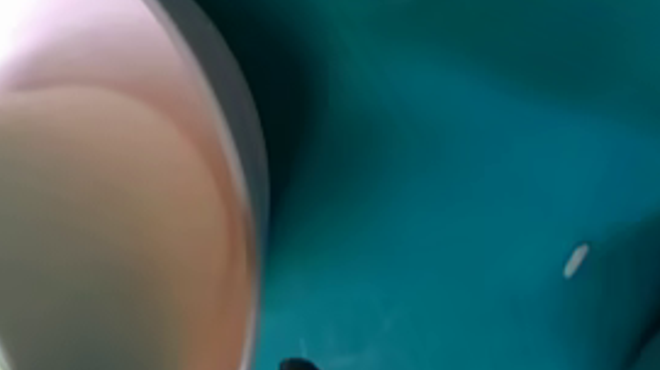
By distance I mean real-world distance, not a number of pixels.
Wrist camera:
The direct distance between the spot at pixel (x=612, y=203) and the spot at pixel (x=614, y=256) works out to 1.0 centimetres.
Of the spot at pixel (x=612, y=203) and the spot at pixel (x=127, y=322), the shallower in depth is the spot at pixel (x=127, y=322).
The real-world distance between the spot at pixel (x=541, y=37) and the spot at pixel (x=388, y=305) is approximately 5.7 centimetres.
